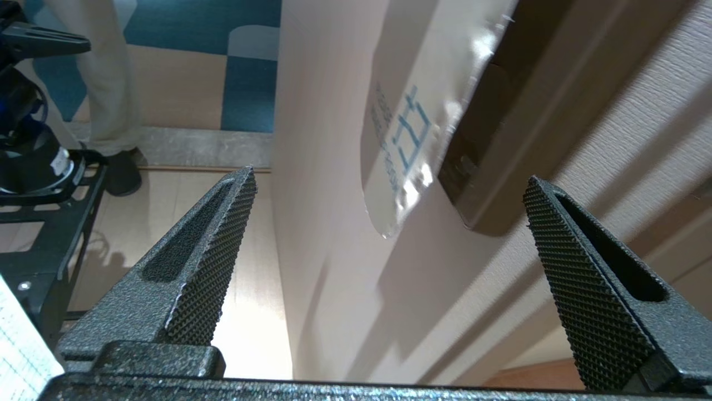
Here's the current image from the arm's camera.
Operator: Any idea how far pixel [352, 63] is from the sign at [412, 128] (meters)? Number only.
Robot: 0.290
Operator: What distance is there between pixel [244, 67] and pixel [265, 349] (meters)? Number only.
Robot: 1.393
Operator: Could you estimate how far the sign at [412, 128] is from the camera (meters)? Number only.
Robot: 0.128
